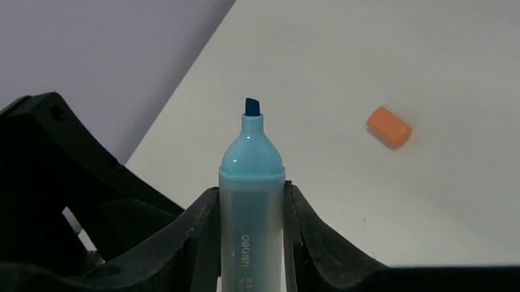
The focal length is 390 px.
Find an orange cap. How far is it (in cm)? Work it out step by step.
Pixel: (389, 127)
Edges: (371, 113), (406, 141)
Apparent span = √((406 − 371)² + (141 − 113)²) = 45 px
Real span ≈ 4.2 cm
Distance = focal length × real span ÷ apparent span = 390 × 4.2 ÷ 45 = 36.4 cm
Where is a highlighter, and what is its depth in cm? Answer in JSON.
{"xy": [250, 233], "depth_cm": 14.0}
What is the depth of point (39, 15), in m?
0.462
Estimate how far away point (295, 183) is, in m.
0.414
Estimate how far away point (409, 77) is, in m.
0.389
